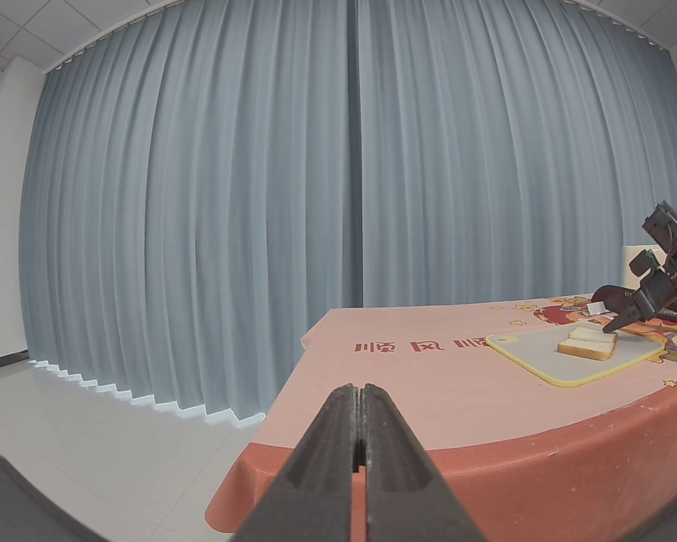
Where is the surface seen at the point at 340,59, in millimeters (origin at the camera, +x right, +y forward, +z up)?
(2, 1149, 1125)

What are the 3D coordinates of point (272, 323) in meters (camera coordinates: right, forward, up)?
(-0.327, 1.287, -0.261)

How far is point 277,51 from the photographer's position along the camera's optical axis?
1.166m

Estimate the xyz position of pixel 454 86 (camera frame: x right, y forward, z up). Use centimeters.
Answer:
(60.6, 111.2, 96.4)

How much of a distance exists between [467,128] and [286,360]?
1494 mm

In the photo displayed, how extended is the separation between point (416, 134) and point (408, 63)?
1.430ft

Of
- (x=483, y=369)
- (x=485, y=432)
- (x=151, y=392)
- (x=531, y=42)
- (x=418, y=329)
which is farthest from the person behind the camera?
(x=151, y=392)

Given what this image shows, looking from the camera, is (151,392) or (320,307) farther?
(151,392)

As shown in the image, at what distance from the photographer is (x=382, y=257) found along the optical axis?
1198 mm

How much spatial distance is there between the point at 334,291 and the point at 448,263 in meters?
0.545

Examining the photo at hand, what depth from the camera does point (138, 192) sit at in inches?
51.23

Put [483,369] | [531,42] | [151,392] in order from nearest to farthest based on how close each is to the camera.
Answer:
[483,369]
[531,42]
[151,392]

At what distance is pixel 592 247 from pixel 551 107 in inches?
32.18

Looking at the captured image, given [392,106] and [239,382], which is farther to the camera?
[239,382]

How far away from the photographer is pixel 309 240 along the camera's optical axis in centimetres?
122.1

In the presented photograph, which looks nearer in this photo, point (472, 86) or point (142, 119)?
point (472, 86)

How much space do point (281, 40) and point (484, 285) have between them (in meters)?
1.733

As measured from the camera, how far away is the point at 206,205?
1.285 metres

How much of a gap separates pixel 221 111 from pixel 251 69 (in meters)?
0.298

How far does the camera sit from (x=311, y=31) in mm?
1138

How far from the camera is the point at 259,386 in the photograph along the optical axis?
4.437 feet

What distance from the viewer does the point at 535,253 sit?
113.1cm

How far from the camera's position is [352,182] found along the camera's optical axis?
119.4 cm
